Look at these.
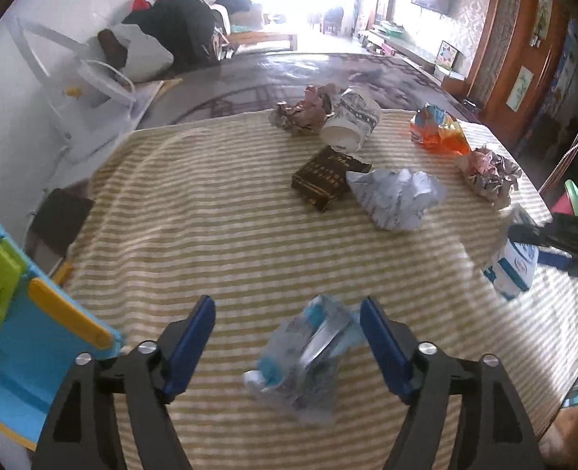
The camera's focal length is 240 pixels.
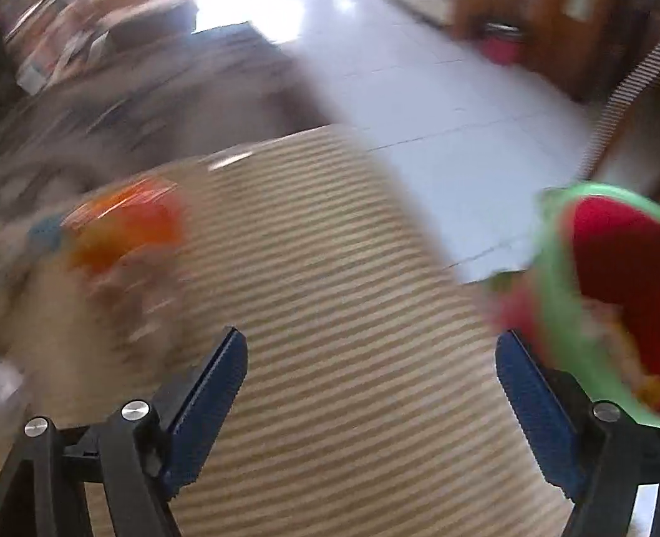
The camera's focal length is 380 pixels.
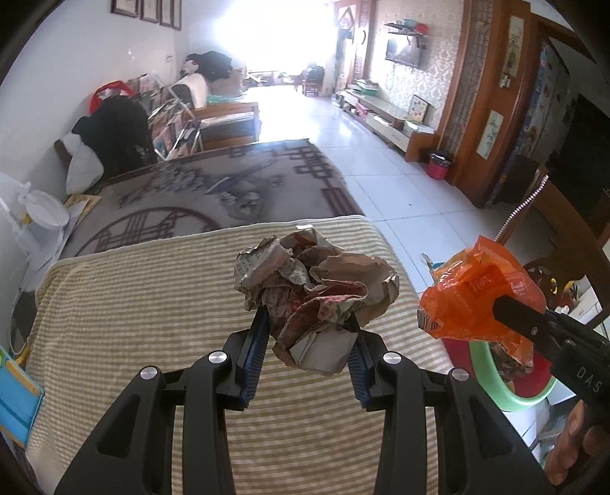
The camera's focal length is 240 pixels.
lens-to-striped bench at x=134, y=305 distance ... 27.8 centimetres
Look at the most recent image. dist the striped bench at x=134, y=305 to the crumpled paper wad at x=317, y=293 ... 32.2 centimetres
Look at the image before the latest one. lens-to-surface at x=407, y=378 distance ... 24.9 centimetres
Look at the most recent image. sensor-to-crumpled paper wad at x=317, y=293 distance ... 10.0 centimetres
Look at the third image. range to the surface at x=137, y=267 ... 32.2 centimetres
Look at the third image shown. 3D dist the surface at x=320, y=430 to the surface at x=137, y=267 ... 36.5 centimetres
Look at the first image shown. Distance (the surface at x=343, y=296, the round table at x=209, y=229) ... 13.1 centimetres
